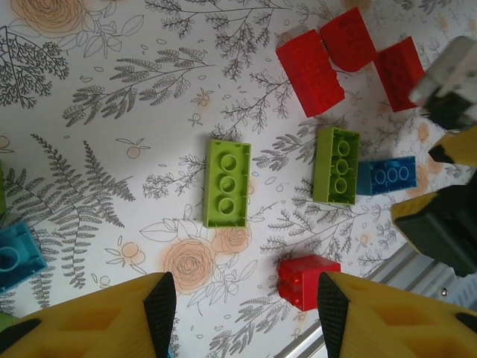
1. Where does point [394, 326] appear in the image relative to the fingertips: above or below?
Below.
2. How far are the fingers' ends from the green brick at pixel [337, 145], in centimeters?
18.3
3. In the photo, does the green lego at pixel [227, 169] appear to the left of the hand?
Yep.
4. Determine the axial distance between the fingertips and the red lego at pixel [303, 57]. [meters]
0.183
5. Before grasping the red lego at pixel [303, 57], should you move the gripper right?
Yep.
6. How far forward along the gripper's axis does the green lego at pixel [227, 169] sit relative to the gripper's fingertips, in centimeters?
12.9
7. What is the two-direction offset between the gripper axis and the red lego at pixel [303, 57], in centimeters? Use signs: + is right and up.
[4.8, 5.8]
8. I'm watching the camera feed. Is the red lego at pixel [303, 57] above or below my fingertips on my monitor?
Above.
